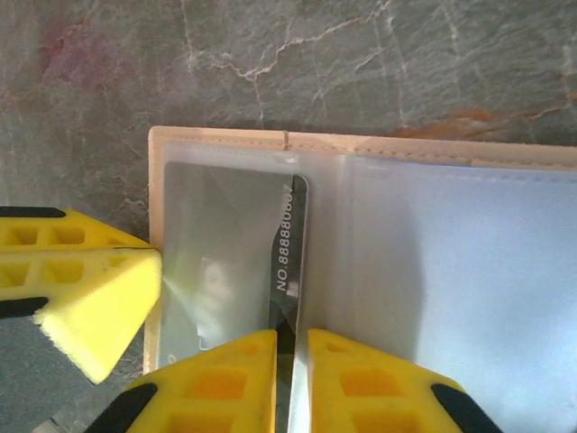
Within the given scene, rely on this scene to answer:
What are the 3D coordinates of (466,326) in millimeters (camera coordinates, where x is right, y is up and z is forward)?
(35, -23, 71)

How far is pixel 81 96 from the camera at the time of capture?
0.489 ft

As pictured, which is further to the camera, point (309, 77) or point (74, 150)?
point (74, 150)

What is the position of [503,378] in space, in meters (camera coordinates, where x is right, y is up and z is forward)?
(0.041, -0.032, 0.068)

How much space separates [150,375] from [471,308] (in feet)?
0.210

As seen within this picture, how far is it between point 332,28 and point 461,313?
2.77 inches

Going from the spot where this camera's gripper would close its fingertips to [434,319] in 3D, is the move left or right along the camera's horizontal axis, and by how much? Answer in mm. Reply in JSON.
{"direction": "right", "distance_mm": 30}

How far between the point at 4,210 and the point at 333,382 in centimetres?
11.9

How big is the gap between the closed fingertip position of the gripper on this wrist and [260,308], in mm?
14

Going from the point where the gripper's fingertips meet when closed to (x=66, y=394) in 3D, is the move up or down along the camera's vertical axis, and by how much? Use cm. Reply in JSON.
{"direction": "down", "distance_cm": 1.8}

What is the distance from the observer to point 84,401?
0.598ft

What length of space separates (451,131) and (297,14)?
0.159 ft

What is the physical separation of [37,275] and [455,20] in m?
0.119

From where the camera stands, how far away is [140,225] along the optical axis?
0.447 feet

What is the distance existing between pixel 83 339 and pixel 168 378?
0.149ft

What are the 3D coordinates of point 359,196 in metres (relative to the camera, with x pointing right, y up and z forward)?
(0.016, 0.004, 0.082)

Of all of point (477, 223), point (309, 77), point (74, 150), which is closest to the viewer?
point (477, 223)

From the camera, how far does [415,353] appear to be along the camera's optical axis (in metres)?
0.077

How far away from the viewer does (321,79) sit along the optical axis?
0.087m

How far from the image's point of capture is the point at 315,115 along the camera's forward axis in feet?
0.292

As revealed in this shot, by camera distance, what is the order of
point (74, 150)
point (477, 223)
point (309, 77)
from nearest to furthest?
1. point (477, 223)
2. point (309, 77)
3. point (74, 150)

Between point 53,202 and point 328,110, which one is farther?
point 53,202

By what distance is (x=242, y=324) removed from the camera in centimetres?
10.4

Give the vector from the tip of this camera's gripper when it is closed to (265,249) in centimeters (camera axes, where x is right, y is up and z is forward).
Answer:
(-0.8, 2.5, 0.3)

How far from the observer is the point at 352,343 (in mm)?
80

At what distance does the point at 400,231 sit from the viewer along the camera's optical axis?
76 mm
